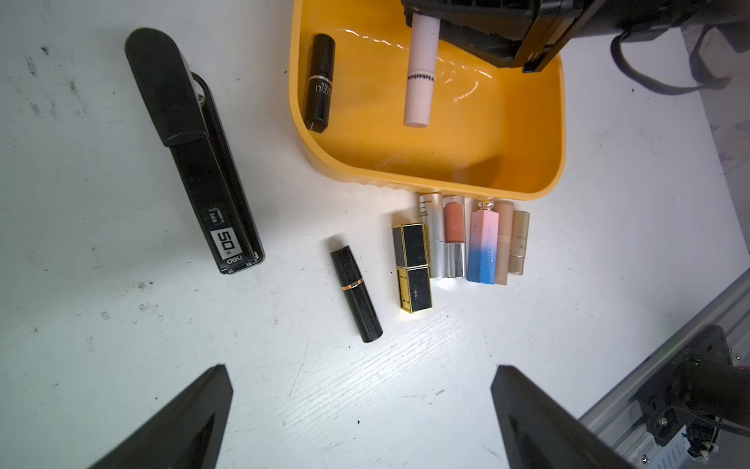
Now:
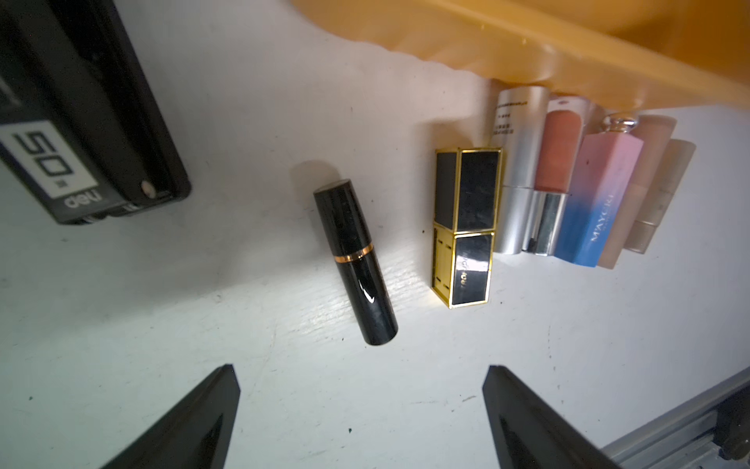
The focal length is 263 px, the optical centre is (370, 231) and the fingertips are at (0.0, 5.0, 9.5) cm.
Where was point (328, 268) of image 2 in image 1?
[338, 298]
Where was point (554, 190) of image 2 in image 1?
[457, 241]
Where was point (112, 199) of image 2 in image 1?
[245, 259]
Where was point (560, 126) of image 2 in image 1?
[452, 209]
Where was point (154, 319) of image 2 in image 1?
[237, 337]
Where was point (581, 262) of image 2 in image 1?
[484, 281]
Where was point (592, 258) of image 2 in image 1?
[490, 278]
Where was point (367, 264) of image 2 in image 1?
[361, 289]
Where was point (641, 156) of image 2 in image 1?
[500, 220]
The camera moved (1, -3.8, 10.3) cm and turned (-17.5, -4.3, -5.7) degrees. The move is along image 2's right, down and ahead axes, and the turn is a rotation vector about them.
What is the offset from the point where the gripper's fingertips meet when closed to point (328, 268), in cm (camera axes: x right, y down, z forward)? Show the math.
In image 1: (338, 298)
Lens distortion: small, but non-square pixels can throw off triangulation
Estimated depth ≈ 13.8 cm
Right of the camera = (x − centre x) × depth / focal length = (328 − 370) × 13.8 / 263 = -2.2 cm
Down from the camera = (y − centre y) × depth / focal length = (268 − 231) × 13.8 / 263 = 1.9 cm
From the fingertips = (right, down, depth) − fingertips = (-2.2, 1.9, 13.8) − (0.0, 5.0, 9.5) = (-2.2, -3.1, 4.3) cm
Between the fingers? no
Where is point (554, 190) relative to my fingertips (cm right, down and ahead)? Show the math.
In image 1: (457, 241)
Lens distortion: small
With the camera's turn undone = (457, 241) rotated by (17.5, 4.3, 5.7) degrees = (485, 169)
Parallax in x = 485 − 554 = -69 px
Pixels from centre = 485 − 370 = 115 px
Depth = (focal length × move right − pixels from centre × move ahead) / parallax = (263 × 1 − 115 × 10.3) / (-69) = (263 − 1184.5) / (-69) = -921.5 / (-69) = 13.4 cm
Right of the camera ≈ 9.5 cm
Down from the camera ≈ -1.9 cm
From the fingertips = (right, down, depth) − fingertips = (9.5, -1.9, 13.4) − (0.0, 5.0, 9.5) = (9.5, -6.9, 3.9) cm
Between the fingers? no
